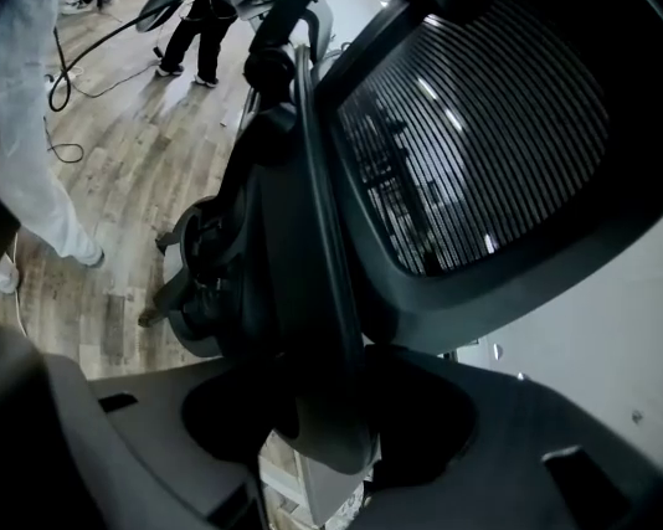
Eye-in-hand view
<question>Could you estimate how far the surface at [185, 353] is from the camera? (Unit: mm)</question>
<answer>730</answer>
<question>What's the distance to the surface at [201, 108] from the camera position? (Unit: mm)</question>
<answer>980</answer>
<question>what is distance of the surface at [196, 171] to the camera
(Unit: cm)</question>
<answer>94.2</answer>
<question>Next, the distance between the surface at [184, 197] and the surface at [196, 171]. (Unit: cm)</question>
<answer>21.7</answer>
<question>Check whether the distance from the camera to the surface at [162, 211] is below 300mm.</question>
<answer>No</answer>
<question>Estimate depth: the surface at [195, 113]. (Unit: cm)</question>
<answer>93.4</answer>
